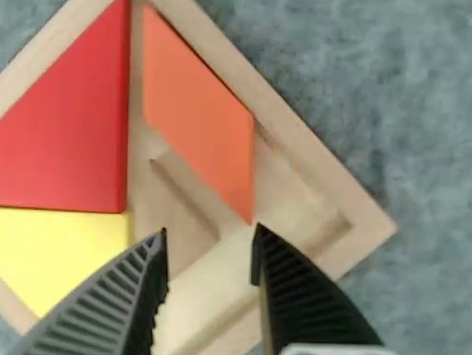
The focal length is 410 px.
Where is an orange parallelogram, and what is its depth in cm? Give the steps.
Location: (196, 108)
Edges: (167, 142), (226, 87)
Size in pixels = sqrt((226 - 167)^2 + (142 - 87)^2) = 81 px
Actual size: about 2.7 cm
Depth = focal length * actual size / size in pixels = 410 * 2.7 / 81 = 13.7 cm
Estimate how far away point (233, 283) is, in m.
0.148
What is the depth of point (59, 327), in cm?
8.4
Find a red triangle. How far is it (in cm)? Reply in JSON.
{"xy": [58, 127], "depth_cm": 14.0}
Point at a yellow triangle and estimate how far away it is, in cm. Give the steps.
Location: (39, 251)
Edges: (29, 308), (34, 209)
Size in pixels = sqrt((34 - 29)^2 + (308 - 209)^2) = 99 px
Actual size: about 3.7 cm
Depth = focal length * actual size / size in pixels = 410 * 3.7 / 99 = 15.3 cm
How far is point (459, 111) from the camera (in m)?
0.131
